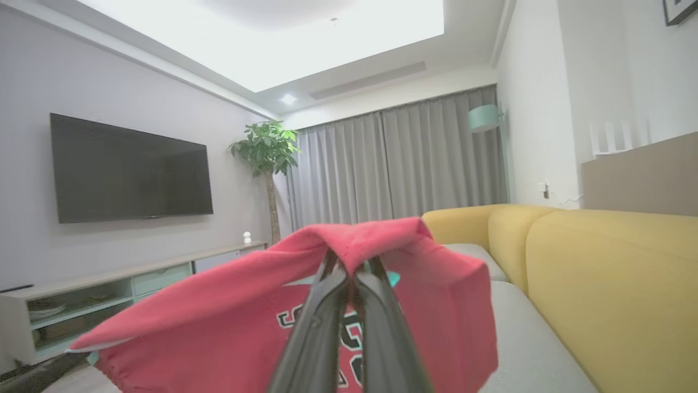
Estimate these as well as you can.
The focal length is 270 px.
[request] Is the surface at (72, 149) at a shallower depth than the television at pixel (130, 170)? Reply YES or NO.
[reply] YES
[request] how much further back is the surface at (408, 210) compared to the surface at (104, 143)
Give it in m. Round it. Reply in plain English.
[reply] The gap is 1.6 m.
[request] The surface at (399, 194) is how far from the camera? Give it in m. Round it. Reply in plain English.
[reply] 3.6 m or so.
